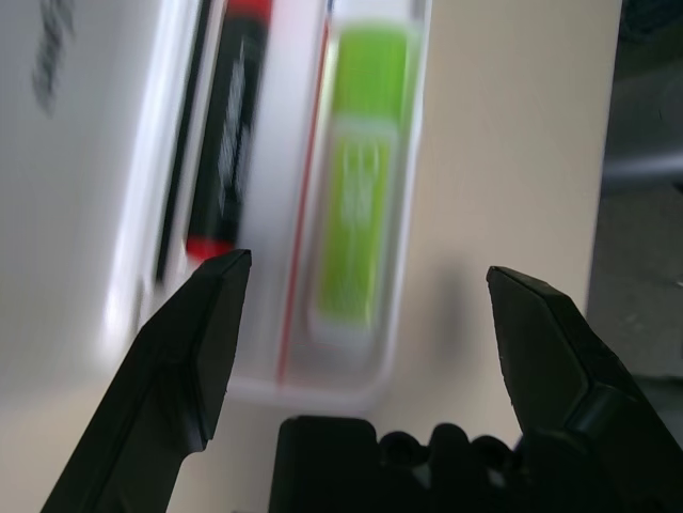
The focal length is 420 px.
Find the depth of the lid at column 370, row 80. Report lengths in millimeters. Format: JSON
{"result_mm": 146}
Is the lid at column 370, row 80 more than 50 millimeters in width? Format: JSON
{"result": false}
